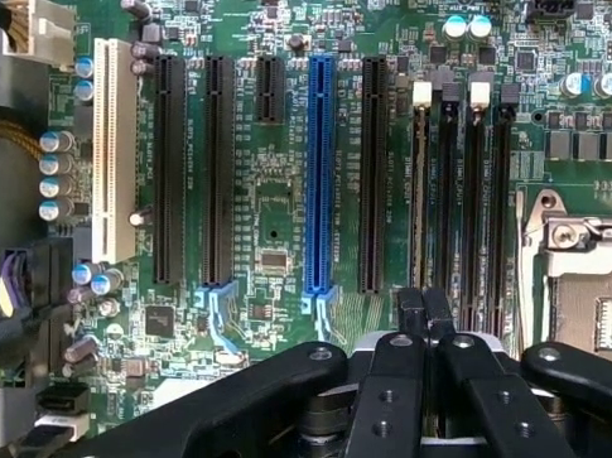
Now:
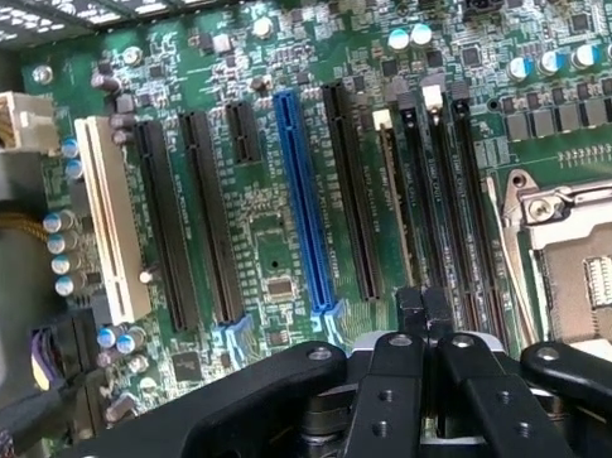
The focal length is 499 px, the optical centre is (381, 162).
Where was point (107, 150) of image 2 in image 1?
[123, 78]
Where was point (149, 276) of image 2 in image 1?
[140, 219]
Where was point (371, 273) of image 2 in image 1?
[374, 264]
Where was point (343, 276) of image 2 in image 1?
[343, 262]
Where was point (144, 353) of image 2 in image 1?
[117, 298]
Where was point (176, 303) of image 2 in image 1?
[162, 253]
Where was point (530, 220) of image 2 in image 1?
[551, 244]
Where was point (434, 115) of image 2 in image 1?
[476, 114]
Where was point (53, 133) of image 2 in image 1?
[69, 47]
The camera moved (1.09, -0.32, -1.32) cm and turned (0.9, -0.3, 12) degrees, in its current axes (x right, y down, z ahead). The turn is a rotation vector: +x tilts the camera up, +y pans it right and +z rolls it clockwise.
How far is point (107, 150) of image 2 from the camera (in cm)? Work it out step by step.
Same point in image 1: (123, 78)
Lens distortion: small
With the camera's turn undone = (123, 78) rotated by (-0.9, 0.3, -12) degrees = (116, 141)
Shift in x = 116 - 107 = 9 px, too small to triangulate
Depth ≈ 20.3 cm
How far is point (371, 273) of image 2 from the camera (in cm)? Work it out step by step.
Same point in image 1: (374, 264)
Lens distortion: small
With the camera's turn undone = (374, 264) rotated by (-0.9, 0.3, -12) degrees = (399, 271)
Shift in x = 399 - 371 = 28 px
Pixels from centre = 399 - 381 = 18 px
Depth = (focal length × move right - pixels from centre × move ahead) / shift = (499 × 1.09 - 18 × (-1.32)) / 28 = (543.91 - (-23.76)) / 28 = 567.67 / 28 = 20.3 cm
